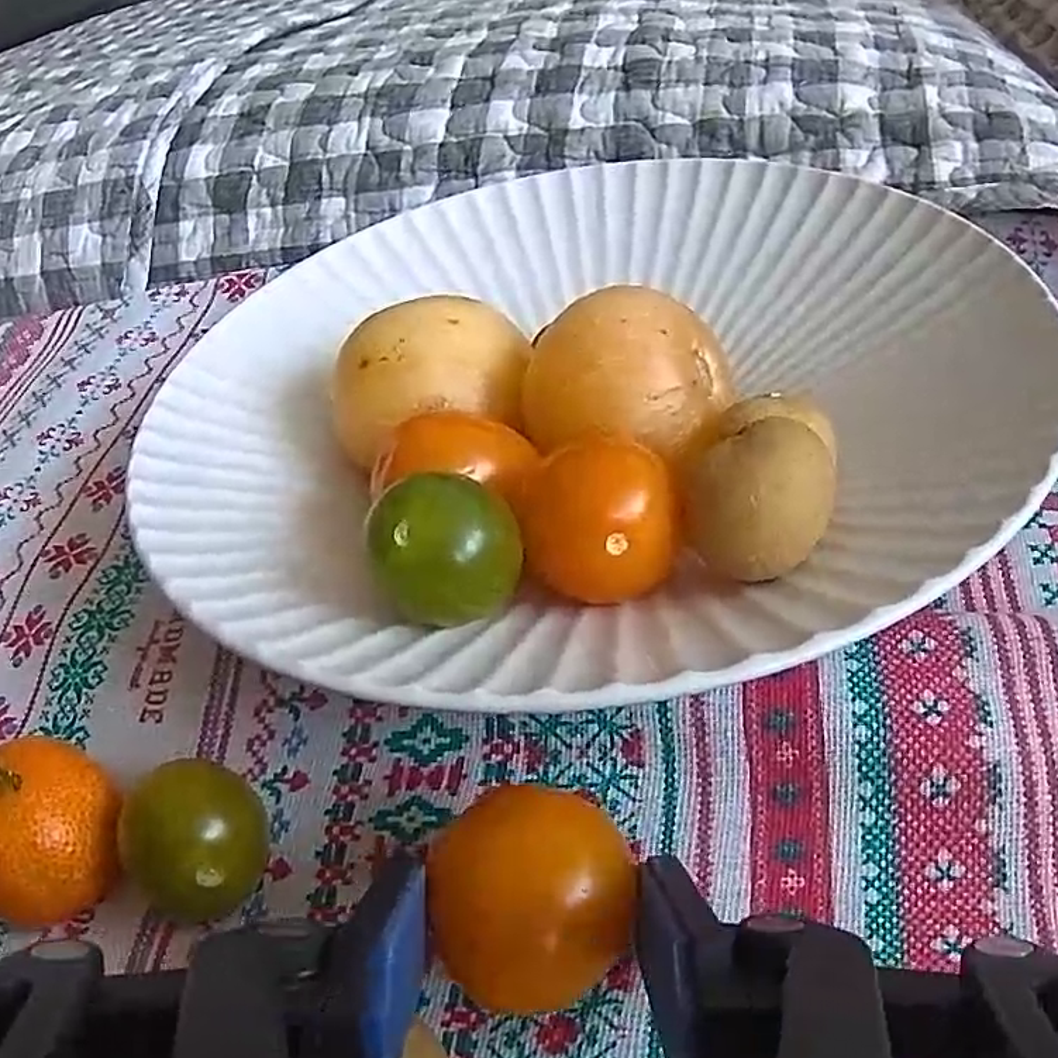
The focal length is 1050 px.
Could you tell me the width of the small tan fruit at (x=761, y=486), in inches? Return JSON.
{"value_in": 1.0}

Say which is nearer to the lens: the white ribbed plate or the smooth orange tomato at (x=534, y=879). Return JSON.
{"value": "smooth orange tomato"}

